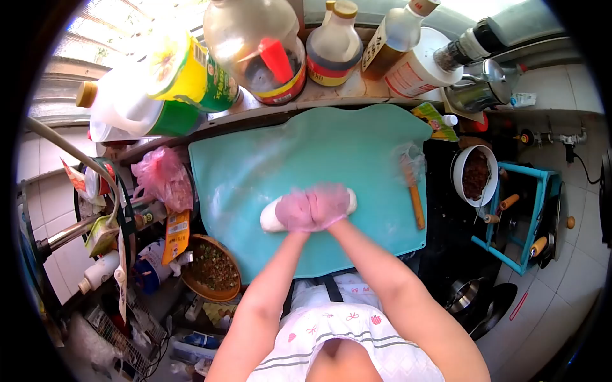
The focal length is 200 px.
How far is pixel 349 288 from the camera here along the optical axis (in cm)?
55.1

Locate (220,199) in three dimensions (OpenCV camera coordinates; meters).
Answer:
(-0.280, 0.003, 0.517)

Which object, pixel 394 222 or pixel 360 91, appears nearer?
pixel 360 91

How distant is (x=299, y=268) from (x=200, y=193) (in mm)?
356

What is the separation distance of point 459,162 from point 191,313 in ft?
4.203

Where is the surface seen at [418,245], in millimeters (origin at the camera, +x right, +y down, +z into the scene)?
(346, 161, 595)

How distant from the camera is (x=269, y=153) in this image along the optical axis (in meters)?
0.460

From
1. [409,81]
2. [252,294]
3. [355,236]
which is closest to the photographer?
[409,81]

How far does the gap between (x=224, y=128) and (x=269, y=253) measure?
0.375 metres

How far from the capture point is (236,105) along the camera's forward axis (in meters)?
0.354

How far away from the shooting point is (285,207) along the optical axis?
452mm

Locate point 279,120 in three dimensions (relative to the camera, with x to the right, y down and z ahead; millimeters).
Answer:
(-91, -188, 440)

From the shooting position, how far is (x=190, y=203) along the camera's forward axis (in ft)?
1.508

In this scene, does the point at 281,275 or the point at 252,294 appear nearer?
the point at 252,294

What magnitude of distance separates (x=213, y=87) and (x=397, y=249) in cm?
64.5

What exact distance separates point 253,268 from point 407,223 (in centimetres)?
50.4

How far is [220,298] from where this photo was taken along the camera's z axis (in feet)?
1.800

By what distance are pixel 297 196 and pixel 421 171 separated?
365 mm

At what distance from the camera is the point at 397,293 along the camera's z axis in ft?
1.010

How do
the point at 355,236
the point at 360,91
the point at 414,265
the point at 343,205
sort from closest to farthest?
the point at 360,91 < the point at 355,236 < the point at 343,205 < the point at 414,265

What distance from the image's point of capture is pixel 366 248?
389mm

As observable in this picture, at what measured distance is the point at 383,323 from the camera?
0.780ft
